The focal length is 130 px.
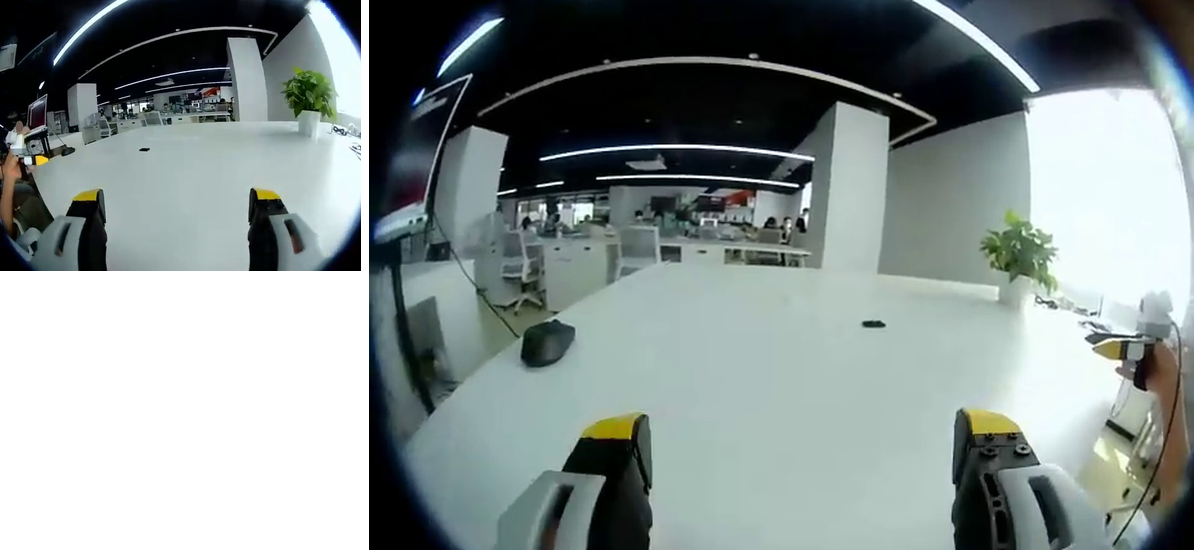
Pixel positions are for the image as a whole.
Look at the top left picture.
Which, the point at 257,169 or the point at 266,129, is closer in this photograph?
the point at 257,169

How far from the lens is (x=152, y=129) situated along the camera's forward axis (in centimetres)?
97.1

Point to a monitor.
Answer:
[37,112]

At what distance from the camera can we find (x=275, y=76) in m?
2.407

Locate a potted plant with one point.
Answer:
(308, 100)

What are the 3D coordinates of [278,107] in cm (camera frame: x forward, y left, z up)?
(259.7, -264.5, 77.4)

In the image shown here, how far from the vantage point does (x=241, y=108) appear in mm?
2476

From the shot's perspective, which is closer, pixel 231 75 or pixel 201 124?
pixel 201 124

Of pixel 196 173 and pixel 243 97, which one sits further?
pixel 243 97

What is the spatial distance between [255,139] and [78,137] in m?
2.489

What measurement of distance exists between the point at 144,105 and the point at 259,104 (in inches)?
171.93

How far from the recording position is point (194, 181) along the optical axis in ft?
0.793

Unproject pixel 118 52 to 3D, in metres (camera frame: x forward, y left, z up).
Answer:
(2.605, 1.671, 2.265)

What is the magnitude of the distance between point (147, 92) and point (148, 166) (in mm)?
5245

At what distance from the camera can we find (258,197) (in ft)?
0.253

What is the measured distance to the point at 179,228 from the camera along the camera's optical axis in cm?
13.1

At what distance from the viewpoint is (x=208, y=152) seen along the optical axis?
39.3 centimetres

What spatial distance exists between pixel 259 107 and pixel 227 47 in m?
1.689

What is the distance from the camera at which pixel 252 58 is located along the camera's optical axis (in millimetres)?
2067
